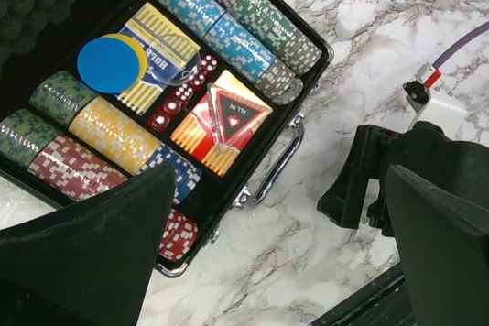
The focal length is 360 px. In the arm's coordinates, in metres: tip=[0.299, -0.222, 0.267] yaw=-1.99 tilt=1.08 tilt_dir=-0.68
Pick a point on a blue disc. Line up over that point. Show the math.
Blue disc: pixel (107, 64)
Spot straight below the gripper: (192, 177)
Error right in the picture ≈ -0.077 m
Error up in the picture ≈ 0.099 m
Picture right, in the arm's axes = (cos(yaw), sin(yaw)) = (cos(-1.99), sin(-1.99)) = (-0.407, -0.913)
Picture up, in the arm's axes = (-sin(yaw), cos(yaw)) = (0.913, -0.407)
Move = error right × picture right + error up × picture up = -0.077 × (-0.407, -0.913) + 0.099 × (0.913, -0.407) = (0.122, 0.030) m
Target = tip + move = (0.299, -0.222) + (0.122, 0.030) = (0.421, -0.192) m
Length of the move = √(0.122² + 0.030²) = 0.126 m
Lined up already (within 0.02 m)? 0.126 ≥ 0.02, so no
